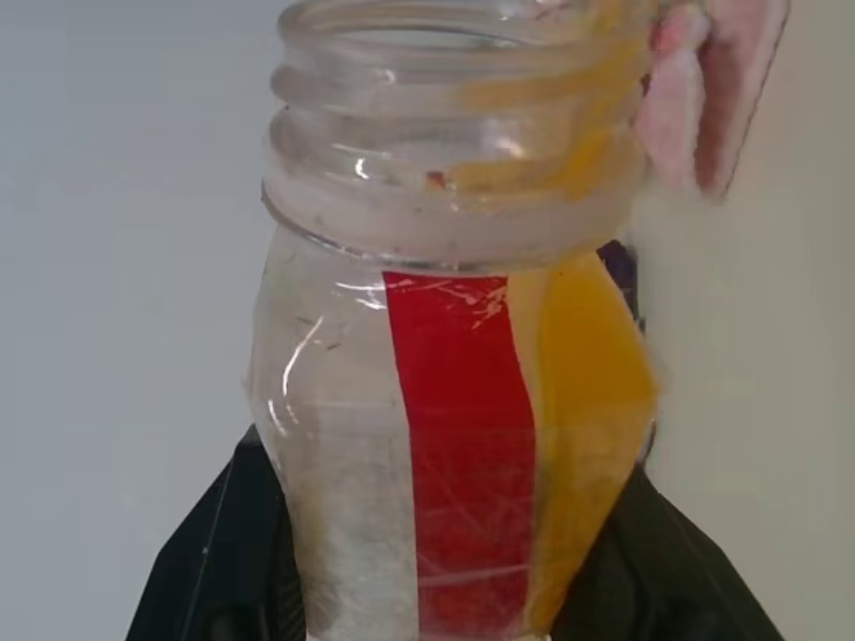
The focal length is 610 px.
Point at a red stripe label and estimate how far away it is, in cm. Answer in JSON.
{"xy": [473, 547], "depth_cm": 6.5}
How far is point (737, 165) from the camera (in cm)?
37.8
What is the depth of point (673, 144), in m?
0.418
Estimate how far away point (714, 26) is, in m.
0.391
